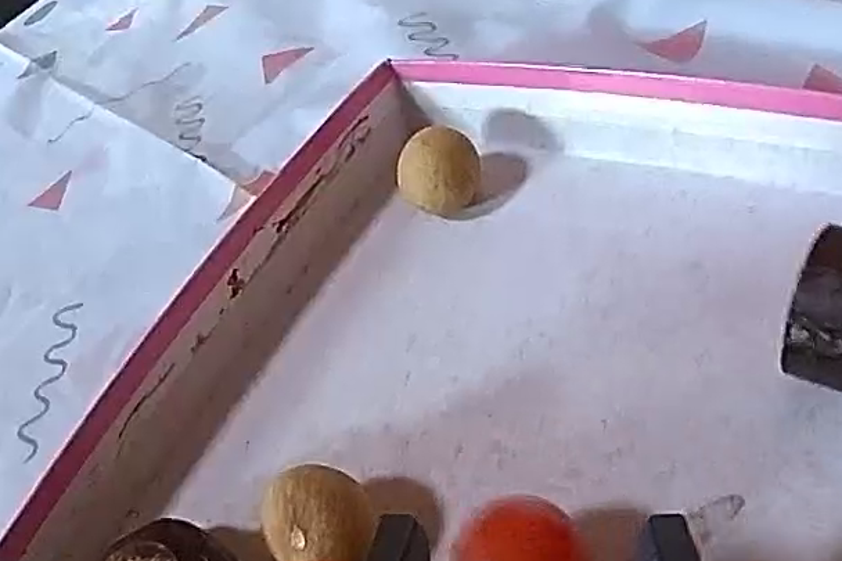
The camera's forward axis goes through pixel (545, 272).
With axes x right, y down, z forward, give the vector in meters that goes from the camera to the small tan ball. -0.026, -0.040, 0.240
